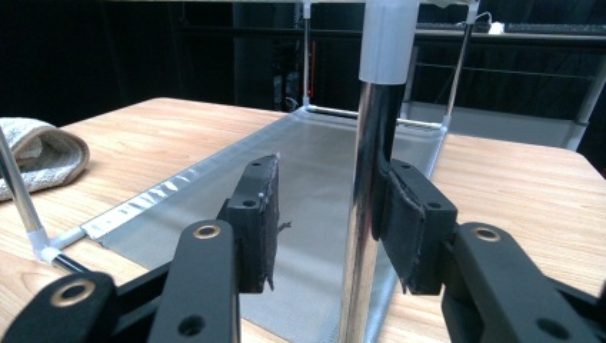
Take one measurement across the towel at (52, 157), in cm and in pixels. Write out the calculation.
Real size ≈ 7.5 cm
Edge pixels: (37, 120), (64, 184)
Size in the image = √((64 − 37)² + (184 − 120)²) = 69 px
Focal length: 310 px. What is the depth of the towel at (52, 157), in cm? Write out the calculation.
Depth = focal length × real size ÷ size in the image = 310 × 7.5 ÷ 69 = 33.7 cm
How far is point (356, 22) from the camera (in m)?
1.524
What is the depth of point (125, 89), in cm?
135.3
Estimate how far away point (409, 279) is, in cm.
7.8
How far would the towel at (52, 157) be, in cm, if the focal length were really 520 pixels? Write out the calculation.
Depth = focal length × real size ÷ size in the image = 520 × 7.5 ÷ 69 = 56.5 cm
